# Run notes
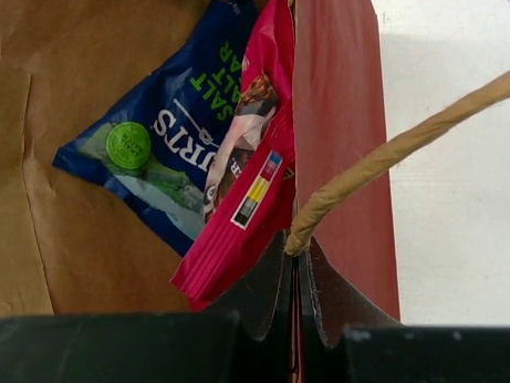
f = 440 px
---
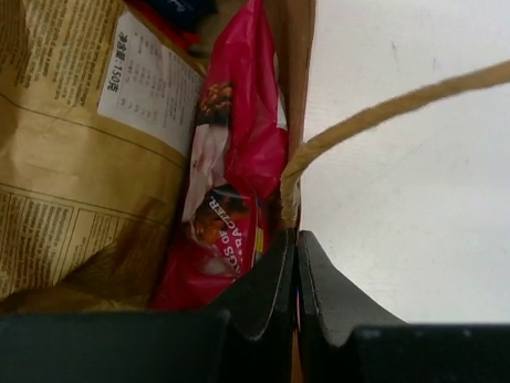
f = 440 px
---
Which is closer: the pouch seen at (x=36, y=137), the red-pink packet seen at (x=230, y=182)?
The pouch.
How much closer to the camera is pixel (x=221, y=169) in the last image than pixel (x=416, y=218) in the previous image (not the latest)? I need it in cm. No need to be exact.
13 cm.
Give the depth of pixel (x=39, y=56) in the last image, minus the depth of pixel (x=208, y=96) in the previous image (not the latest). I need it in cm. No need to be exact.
-11 cm.
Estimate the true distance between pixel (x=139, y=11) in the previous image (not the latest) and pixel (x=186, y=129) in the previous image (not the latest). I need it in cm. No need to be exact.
Around 8 cm.
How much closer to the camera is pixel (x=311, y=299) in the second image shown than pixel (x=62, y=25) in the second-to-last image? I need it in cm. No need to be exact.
17 cm.
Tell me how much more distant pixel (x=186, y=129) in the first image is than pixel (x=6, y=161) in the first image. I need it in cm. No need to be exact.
Around 6 cm.
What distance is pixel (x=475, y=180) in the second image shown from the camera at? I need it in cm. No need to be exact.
Around 40 cm.
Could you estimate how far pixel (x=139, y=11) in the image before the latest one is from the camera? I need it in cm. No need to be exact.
Around 29 cm.
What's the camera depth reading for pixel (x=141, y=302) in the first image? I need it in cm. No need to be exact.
Around 29 cm.
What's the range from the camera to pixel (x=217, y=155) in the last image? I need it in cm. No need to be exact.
Around 26 cm.
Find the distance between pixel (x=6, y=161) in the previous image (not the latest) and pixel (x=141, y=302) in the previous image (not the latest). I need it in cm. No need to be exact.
Around 12 cm.
